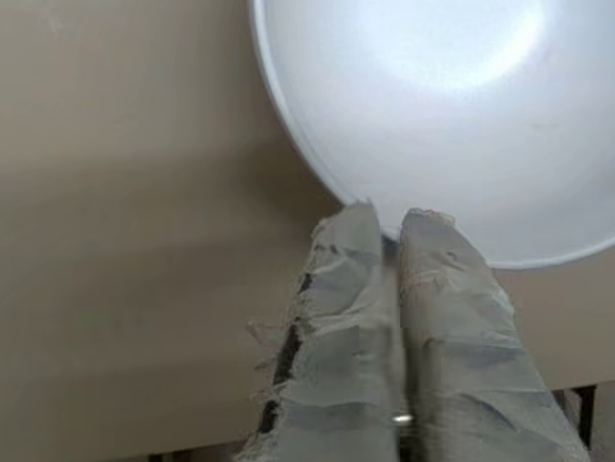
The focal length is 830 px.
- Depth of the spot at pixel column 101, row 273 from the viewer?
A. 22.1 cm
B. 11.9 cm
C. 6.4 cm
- A. 22.1 cm
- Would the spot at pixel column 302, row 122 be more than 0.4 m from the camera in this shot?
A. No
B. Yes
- A. No
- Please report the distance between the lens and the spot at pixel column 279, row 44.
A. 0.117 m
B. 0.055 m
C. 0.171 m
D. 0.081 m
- C. 0.171 m
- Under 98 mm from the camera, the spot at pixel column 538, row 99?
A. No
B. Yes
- A. No
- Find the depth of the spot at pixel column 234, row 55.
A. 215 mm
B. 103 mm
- A. 215 mm
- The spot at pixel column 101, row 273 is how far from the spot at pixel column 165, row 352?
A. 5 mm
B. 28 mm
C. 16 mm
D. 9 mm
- B. 28 mm
